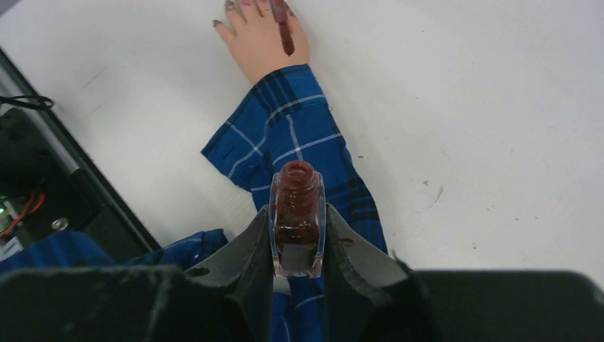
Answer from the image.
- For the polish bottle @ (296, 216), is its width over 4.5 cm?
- Nope
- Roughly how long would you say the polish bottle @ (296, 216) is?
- Approximately 4.7 cm
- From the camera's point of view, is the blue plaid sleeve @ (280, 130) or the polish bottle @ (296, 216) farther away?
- The blue plaid sleeve
